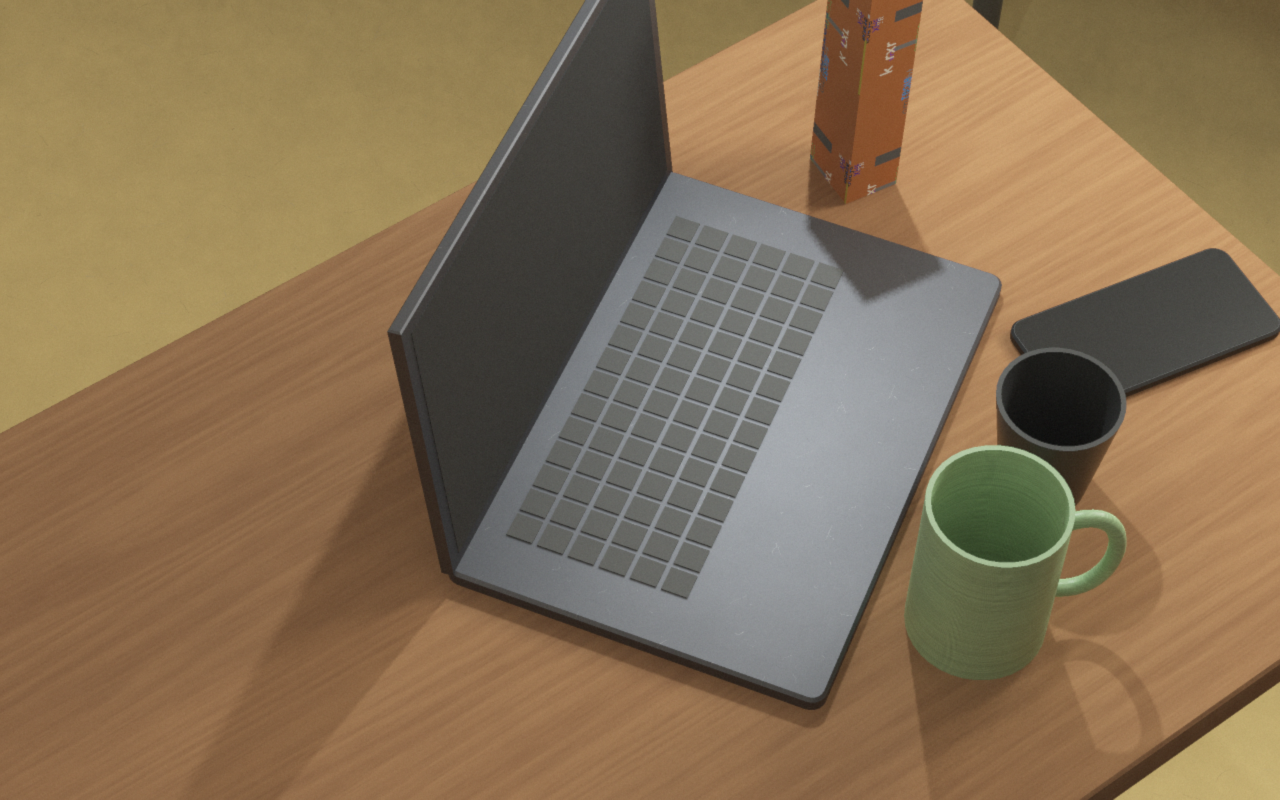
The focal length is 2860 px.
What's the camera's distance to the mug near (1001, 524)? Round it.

1.6 meters.

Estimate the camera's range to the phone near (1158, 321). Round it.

1.7 meters.

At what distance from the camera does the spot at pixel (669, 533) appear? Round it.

1.6 meters.

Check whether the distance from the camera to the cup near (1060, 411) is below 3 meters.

Yes.

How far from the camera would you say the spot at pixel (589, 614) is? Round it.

1.6 meters.

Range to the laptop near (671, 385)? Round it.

1.7 meters.

